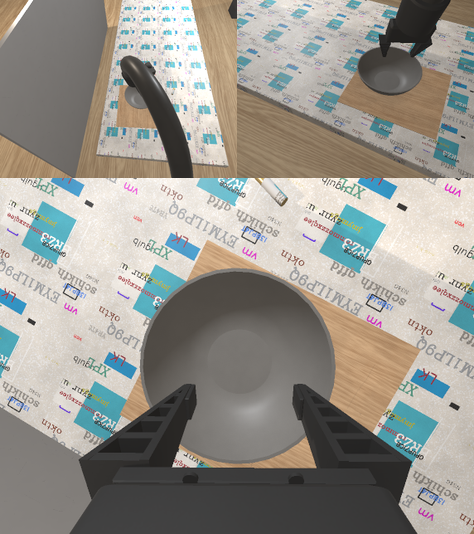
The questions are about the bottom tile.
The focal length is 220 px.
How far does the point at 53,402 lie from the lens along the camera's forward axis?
10.72 inches

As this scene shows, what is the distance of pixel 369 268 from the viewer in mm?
229

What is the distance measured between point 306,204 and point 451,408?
0.264 meters

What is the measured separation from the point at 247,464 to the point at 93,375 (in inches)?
8.02

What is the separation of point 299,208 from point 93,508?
28.0 cm

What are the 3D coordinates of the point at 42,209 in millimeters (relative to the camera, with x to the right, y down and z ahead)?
(-222, -169, 257)

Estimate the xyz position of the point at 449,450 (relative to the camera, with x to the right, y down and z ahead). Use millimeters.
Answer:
(226, 100, 235)

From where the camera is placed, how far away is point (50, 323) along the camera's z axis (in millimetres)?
266

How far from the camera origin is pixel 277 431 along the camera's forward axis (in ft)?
0.702

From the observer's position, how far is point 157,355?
215 mm

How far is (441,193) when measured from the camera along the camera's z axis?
0.218 m

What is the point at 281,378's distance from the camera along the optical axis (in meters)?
0.237

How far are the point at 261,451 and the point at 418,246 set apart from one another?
0.851ft

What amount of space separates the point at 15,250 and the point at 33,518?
528mm

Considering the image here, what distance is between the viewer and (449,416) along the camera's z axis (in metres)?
0.233

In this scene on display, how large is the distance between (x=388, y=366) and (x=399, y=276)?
0.094m

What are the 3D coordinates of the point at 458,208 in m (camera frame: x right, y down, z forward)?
(0.225, -0.150, 0.217)

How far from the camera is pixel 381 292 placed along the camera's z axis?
230 millimetres
